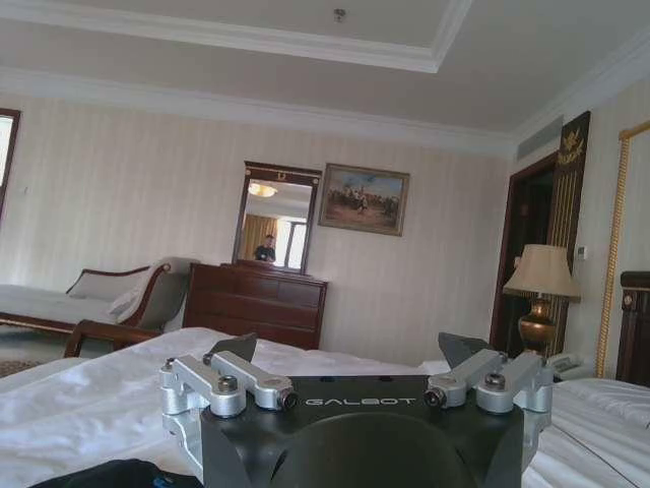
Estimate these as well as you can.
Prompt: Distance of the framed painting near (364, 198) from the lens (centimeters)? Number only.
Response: 372.5

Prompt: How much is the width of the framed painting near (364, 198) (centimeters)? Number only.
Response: 76.2

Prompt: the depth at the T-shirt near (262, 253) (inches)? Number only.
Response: 146.0

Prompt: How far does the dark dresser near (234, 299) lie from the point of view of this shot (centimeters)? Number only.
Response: 326.1

